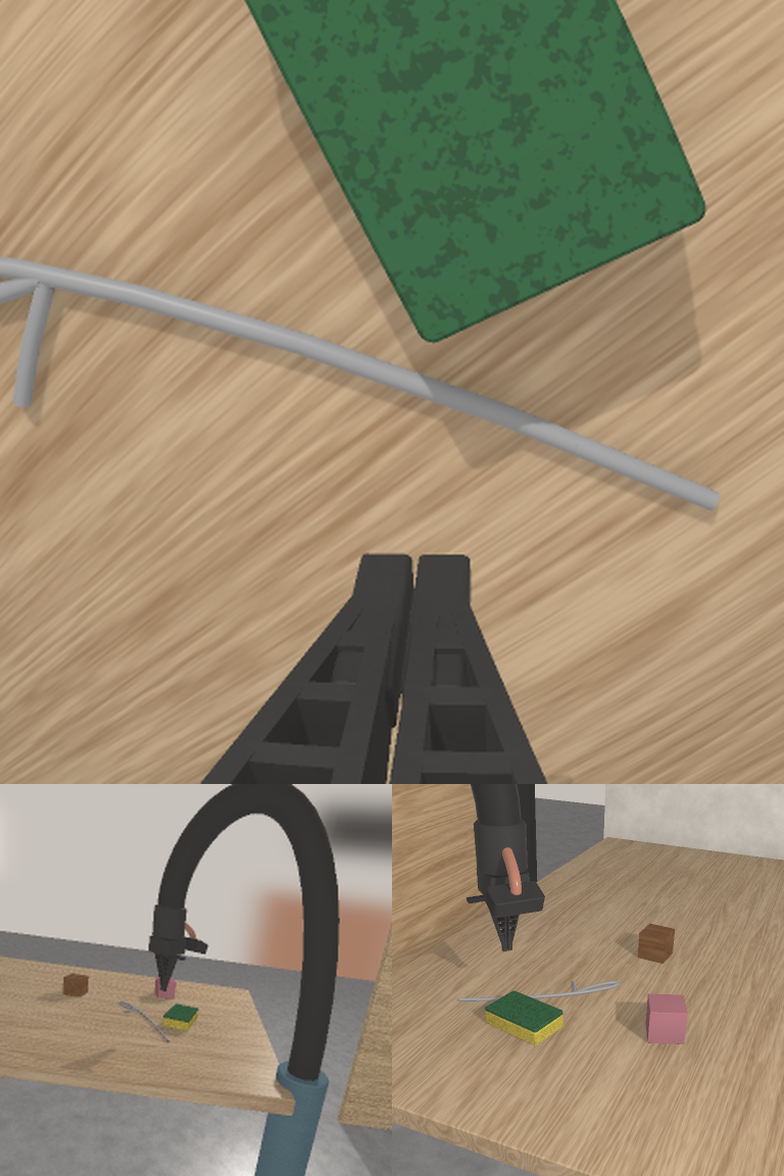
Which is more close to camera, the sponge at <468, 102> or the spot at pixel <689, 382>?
the sponge at <468, 102>

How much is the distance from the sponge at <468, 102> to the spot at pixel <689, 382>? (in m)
roughly 0.087 m

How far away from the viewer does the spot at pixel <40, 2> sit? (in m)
roughly 0.165 m

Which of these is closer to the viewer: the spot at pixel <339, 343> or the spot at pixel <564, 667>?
the spot at pixel <339, 343>

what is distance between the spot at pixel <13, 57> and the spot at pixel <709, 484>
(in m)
roughly 0.203 m

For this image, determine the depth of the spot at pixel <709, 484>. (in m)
roughly 0.190 m

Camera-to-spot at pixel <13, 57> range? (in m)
roughly 0.170 m

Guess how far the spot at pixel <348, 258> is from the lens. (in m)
roughly 0.180 m

